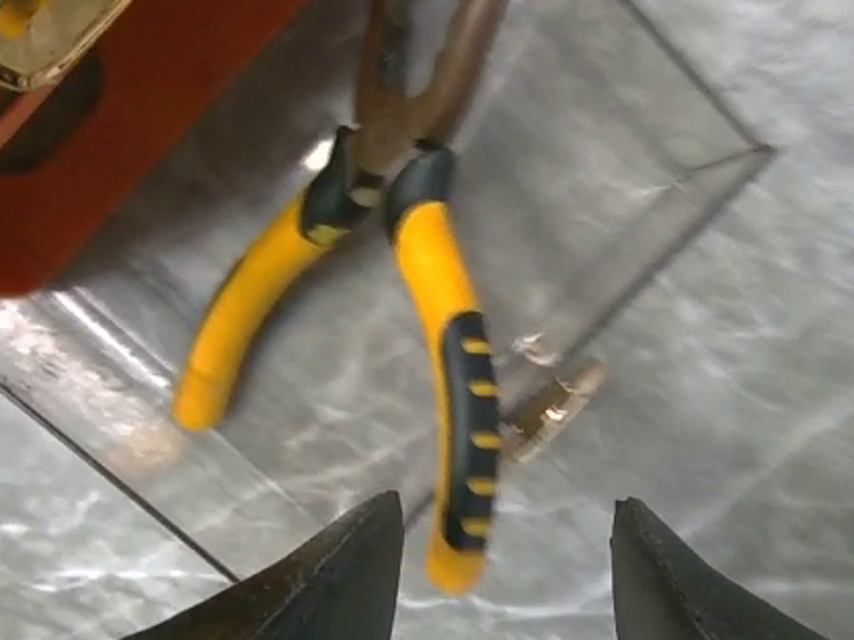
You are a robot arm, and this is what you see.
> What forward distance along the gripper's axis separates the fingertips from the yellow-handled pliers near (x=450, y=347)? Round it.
About 4 centimeters
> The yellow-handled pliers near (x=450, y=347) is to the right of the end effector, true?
No
